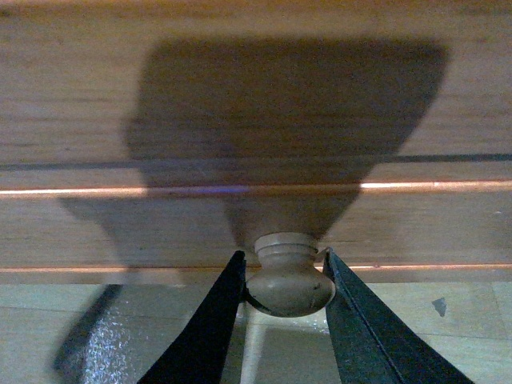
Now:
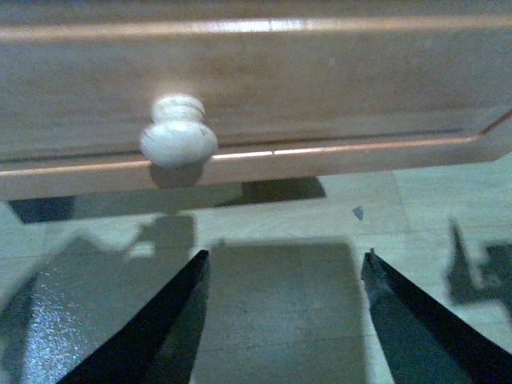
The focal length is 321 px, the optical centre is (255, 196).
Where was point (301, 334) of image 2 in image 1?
out of view
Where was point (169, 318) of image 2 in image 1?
on the gripper
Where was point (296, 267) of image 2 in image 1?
hidden
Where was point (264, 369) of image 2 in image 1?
out of view
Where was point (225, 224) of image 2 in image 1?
hidden
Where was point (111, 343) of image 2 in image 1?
on the gripper
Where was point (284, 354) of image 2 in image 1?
out of view
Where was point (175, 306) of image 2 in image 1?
on the gripper
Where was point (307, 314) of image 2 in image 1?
out of view
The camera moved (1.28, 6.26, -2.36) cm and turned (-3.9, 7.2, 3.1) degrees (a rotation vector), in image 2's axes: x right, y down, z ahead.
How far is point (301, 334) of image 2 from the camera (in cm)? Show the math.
Match in image 1: out of view, so can't triangulate
Estimated depth ≈ 44.4 cm
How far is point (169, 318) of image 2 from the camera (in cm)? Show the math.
Match in image 1: it moves with the camera, so can't triangulate
Estimated depth ≈ 7.1 cm
